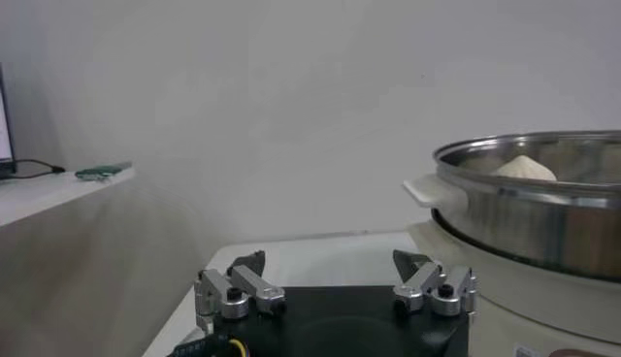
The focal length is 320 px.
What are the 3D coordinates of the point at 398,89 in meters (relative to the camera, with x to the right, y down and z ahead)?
(0.168, -0.182, 0.630)

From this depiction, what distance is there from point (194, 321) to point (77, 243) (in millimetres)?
482

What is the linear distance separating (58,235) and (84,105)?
32.7 cm

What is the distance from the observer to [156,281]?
0.771m

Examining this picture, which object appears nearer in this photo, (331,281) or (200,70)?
(331,281)

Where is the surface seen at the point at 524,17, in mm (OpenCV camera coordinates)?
(392, -303, 585)

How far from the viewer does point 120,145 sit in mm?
691

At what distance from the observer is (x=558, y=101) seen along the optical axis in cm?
62.1

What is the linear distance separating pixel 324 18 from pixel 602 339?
1.957 feet

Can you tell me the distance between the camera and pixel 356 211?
2.294 ft

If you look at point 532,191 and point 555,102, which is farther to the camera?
point 555,102

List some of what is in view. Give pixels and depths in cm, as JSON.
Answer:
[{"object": "steamer", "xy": [543, 210], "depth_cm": 23.8}]

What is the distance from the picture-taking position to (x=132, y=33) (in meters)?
0.633

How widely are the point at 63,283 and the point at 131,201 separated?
0.994ft

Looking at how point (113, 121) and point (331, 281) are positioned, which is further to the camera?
point (113, 121)

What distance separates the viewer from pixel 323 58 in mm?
623

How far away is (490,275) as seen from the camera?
0.288 meters

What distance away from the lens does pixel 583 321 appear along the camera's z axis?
0.798ft
